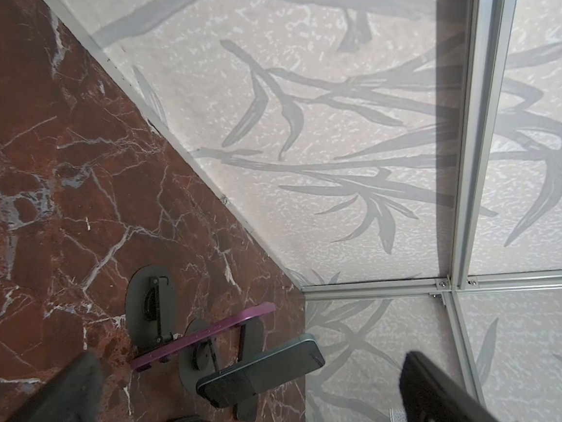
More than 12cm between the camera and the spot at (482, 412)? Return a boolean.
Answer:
false
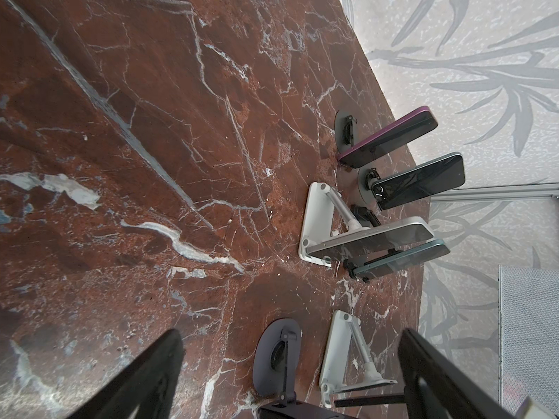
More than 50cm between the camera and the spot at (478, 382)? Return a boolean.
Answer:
true
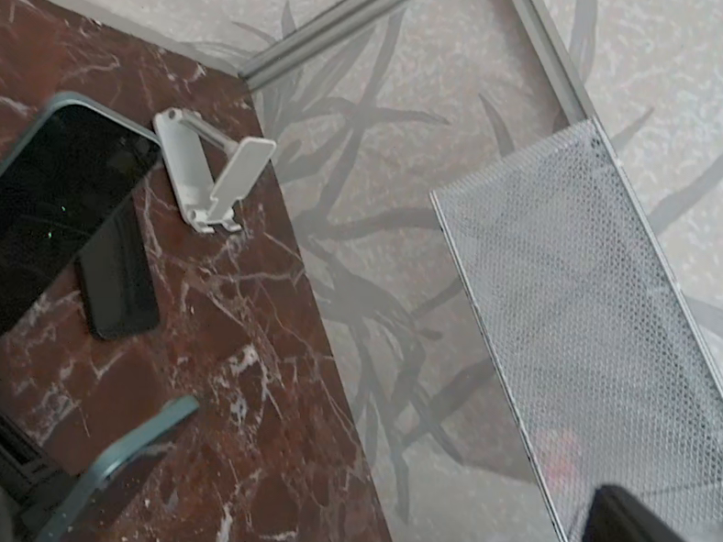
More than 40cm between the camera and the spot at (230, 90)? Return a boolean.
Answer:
true
